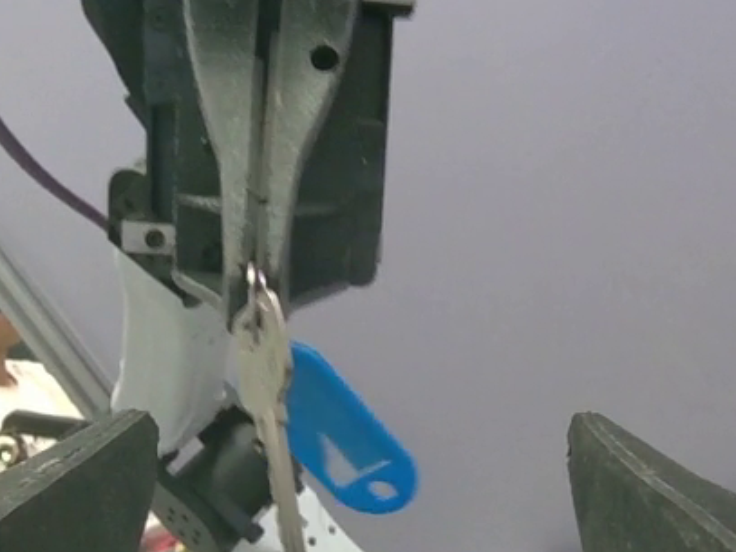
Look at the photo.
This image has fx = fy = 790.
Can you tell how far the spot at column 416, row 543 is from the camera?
Roughly 84 cm

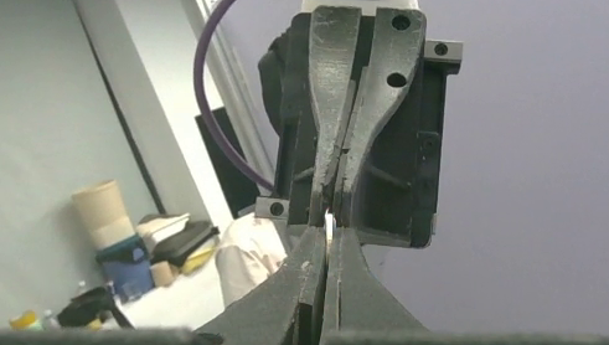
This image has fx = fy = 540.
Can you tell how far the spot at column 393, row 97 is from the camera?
Roughly 20 cm

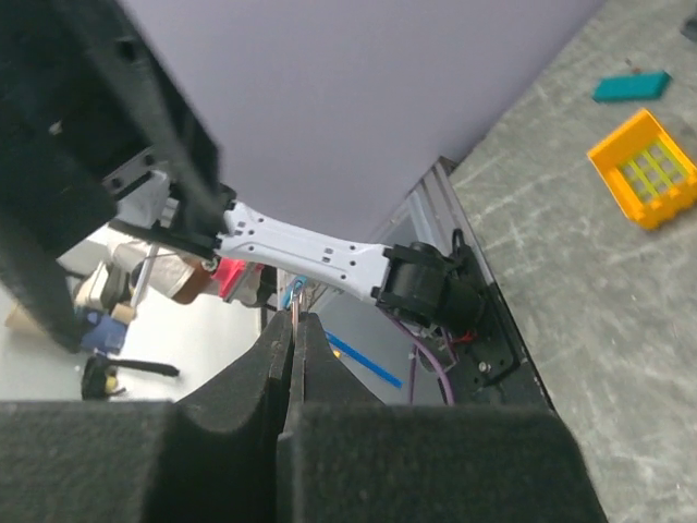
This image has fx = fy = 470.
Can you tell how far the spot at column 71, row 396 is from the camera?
Roughly 248 cm

